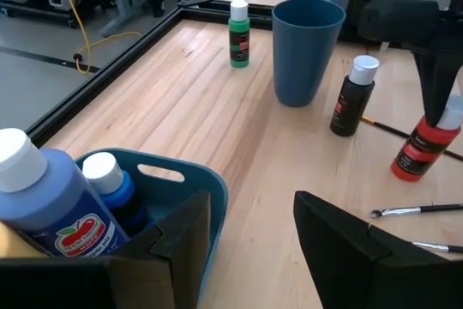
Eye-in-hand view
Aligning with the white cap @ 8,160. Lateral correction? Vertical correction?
117mm to the left and 8mm up
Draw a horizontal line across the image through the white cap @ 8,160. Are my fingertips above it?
no
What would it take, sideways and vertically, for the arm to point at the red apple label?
104mm to the left and 51mm down
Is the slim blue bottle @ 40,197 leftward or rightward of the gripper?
left
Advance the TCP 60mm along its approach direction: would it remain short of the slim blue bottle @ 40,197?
no
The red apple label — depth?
175mm
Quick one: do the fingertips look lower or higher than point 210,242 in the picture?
higher
